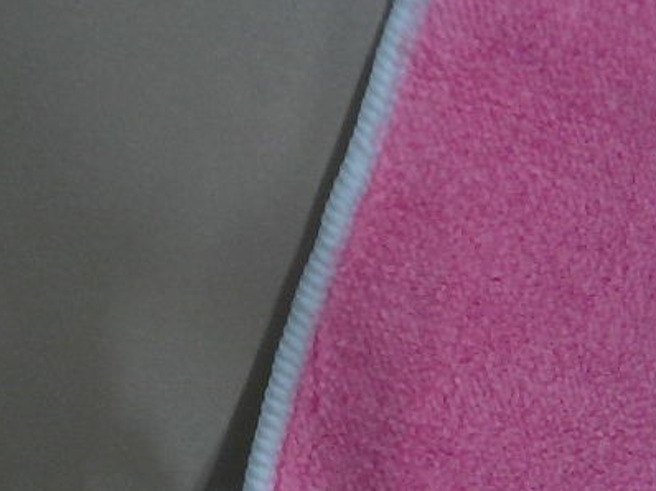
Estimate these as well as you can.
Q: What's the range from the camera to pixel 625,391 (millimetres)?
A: About 221 millimetres from the camera.
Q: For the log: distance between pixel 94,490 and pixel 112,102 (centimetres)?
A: Straight line: 8.9 centimetres.
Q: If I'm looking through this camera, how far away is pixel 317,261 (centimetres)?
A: Approximately 18.6 centimetres.
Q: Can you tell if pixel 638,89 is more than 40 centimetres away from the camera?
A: no
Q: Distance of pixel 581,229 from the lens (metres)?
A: Somewhere near 0.209 metres.
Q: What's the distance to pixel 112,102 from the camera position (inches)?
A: About 6.5 inches from the camera.
